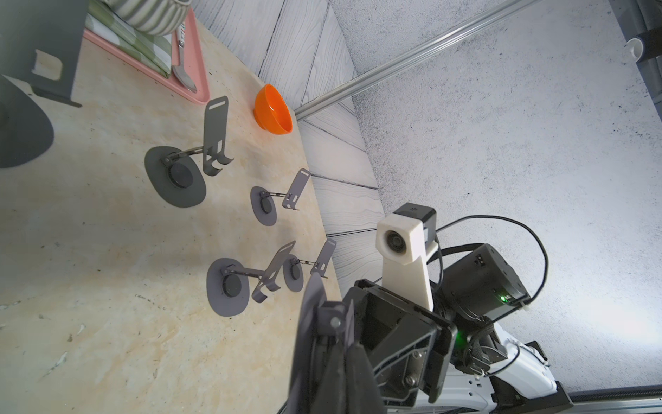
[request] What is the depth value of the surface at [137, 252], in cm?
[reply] 26.8 centimetres or so.
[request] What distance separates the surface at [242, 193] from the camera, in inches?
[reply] Approximately 18.3 inches.
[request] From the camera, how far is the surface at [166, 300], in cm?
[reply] Roughly 27.8 centimetres.
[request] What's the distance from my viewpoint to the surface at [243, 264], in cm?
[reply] The camera is 41.1 centimetres from the surface at [243, 264].
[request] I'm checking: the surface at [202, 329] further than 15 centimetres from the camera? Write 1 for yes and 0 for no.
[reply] 1
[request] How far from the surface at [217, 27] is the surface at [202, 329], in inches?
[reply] Around 22.3 inches, point to point.
